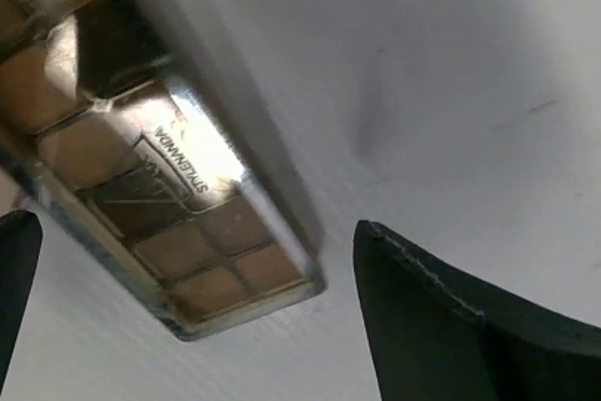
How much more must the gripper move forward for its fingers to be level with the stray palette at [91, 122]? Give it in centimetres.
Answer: Approximately 1.4 centimetres.
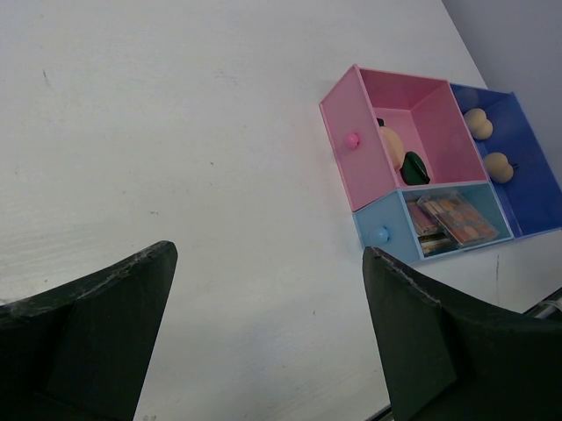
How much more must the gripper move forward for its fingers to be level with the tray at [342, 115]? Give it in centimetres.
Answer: Approximately 26.3 centimetres.
